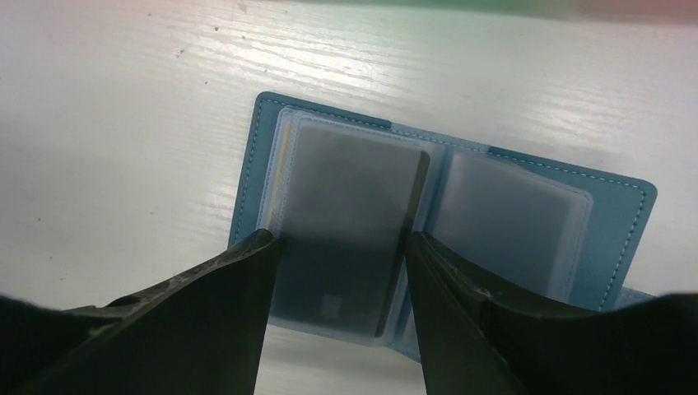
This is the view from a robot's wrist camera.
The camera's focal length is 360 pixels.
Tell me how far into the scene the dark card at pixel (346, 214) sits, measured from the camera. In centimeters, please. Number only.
14.8
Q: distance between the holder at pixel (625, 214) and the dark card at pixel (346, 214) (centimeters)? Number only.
12.2
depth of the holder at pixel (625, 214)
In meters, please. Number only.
0.153
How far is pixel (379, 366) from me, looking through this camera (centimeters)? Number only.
17.7
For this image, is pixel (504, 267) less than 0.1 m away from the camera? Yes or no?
No.
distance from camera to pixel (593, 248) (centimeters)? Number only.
15.5
